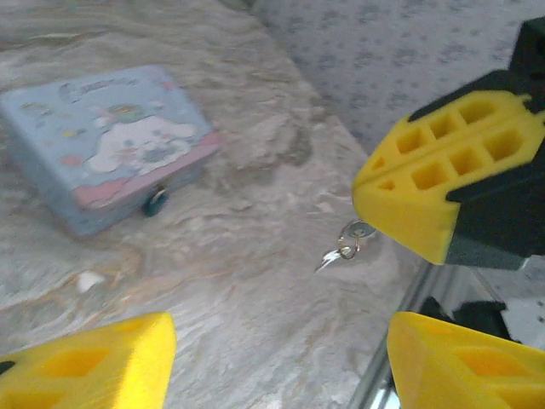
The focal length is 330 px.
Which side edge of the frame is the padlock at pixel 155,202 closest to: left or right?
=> Left.
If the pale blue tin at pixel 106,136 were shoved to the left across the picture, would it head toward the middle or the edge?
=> The edge.
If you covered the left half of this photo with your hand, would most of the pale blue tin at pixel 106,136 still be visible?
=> No.
